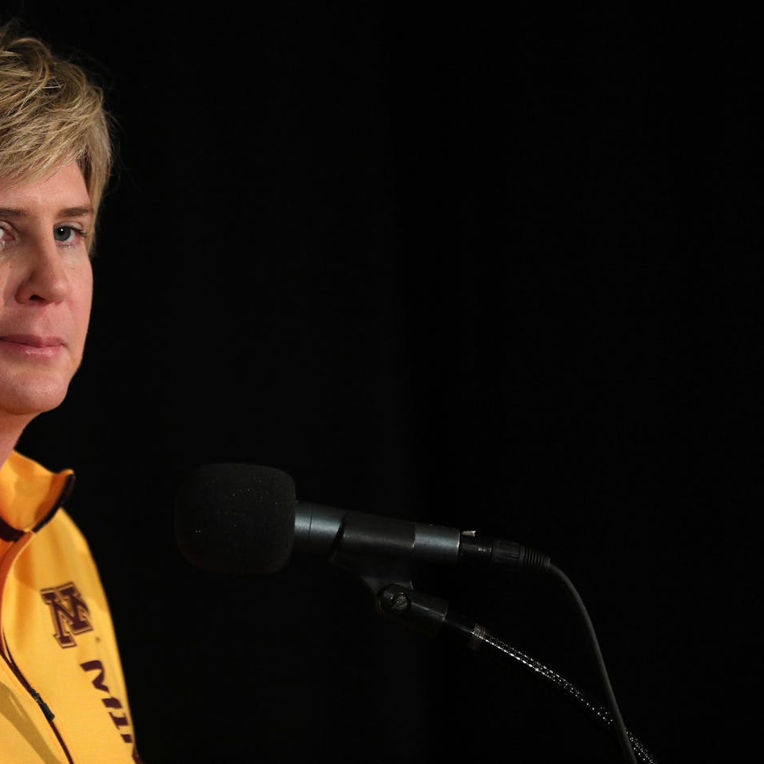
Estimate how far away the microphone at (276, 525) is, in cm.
427.5
